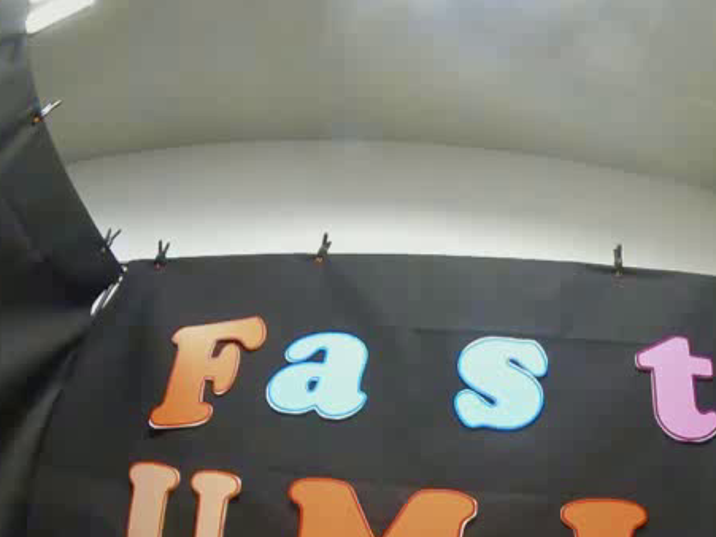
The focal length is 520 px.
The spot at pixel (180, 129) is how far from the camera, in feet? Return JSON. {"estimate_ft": 10.1}
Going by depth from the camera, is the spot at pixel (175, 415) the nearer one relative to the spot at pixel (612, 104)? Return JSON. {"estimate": true}
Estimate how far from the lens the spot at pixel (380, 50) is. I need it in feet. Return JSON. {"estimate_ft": 8.0}
